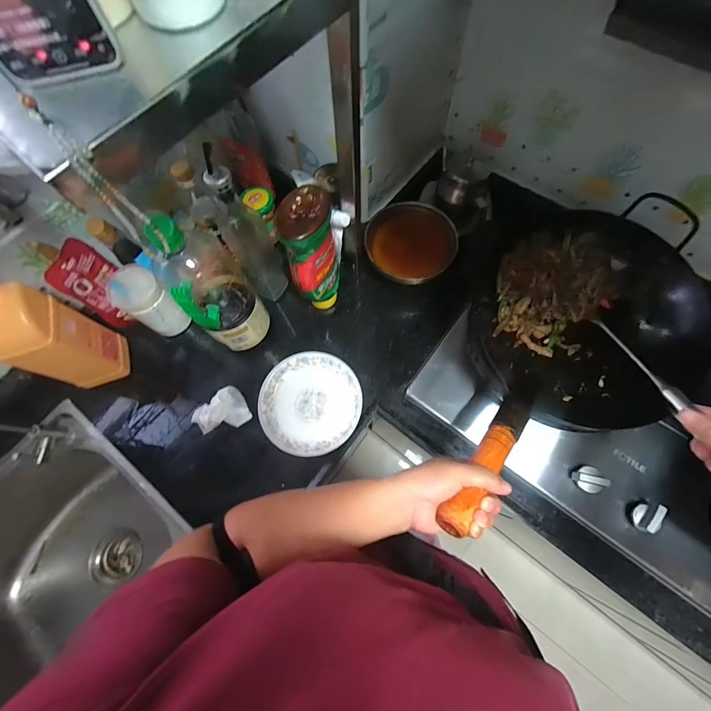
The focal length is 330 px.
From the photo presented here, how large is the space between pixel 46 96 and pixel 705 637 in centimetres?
93.6

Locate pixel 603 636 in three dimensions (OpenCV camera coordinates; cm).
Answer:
(81.7, 92.8, 108.2)

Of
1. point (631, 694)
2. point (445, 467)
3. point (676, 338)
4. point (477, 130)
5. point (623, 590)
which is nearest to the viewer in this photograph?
point (445, 467)

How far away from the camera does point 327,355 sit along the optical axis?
0.596 meters

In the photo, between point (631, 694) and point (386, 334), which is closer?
point (386, 334)

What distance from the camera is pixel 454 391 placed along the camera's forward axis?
572 millimetres

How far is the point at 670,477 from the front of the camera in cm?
50.6

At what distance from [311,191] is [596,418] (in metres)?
0.506

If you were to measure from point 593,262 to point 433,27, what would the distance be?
0.423m

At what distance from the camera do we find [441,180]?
635mm

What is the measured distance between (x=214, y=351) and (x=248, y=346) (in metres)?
0.179

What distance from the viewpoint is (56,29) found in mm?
200

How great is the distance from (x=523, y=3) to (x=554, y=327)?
0.485m

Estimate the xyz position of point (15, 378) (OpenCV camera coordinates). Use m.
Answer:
(-0.609, 0.041, 0.587)

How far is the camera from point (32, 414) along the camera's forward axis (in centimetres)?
61.9

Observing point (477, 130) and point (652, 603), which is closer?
point (652, 603)

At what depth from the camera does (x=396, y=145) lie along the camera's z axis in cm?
58.5

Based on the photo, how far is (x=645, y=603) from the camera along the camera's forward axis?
1.568 ft

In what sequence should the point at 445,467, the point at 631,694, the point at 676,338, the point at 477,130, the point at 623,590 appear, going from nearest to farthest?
the point at 445,467, the point at 676,338, the point at 623,590, the point at 477,130, the point at 631,694

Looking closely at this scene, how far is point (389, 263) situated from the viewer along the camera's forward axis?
662 millimetres

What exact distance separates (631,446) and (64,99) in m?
0.796

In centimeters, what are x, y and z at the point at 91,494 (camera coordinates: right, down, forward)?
(-59.4, 31.2, 73.9)

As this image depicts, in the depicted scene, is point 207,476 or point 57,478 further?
point 57,478
